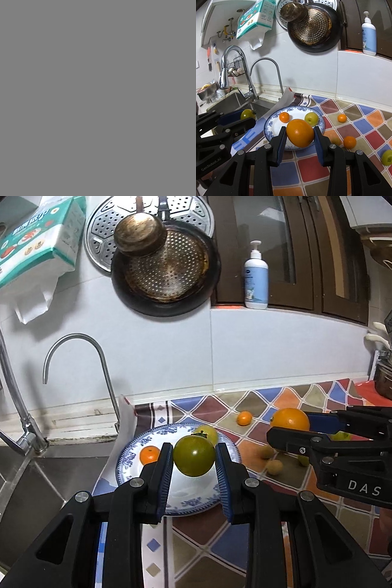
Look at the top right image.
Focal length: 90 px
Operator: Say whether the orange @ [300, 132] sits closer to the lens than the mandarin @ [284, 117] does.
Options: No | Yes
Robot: Yes
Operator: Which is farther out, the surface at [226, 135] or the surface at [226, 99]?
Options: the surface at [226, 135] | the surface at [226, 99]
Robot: the surface at [226, 99]
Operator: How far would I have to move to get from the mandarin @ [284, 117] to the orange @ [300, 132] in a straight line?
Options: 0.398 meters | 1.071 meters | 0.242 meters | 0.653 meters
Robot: 0.242 meters
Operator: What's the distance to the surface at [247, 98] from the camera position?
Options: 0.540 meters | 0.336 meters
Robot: 0.540 meters
